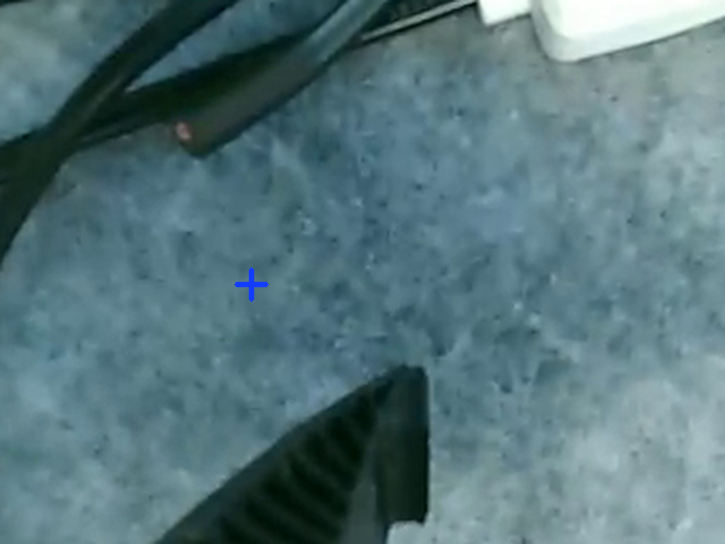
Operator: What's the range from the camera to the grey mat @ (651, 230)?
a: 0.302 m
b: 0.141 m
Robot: b
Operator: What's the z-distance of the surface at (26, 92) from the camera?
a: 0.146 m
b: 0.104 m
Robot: a
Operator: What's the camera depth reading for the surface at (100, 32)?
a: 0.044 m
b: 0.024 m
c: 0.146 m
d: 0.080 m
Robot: c
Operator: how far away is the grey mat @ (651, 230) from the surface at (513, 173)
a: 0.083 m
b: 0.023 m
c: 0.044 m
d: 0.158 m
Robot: b
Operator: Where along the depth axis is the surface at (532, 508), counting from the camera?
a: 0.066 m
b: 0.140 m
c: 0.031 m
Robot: b
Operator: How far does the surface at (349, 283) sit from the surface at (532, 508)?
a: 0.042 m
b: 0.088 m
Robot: a
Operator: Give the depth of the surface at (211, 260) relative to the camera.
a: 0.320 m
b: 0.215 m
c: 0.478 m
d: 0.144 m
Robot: d
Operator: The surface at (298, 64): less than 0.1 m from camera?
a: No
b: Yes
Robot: a
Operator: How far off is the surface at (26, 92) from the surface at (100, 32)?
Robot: 0.013 m
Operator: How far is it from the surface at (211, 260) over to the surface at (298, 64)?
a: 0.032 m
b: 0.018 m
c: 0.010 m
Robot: a
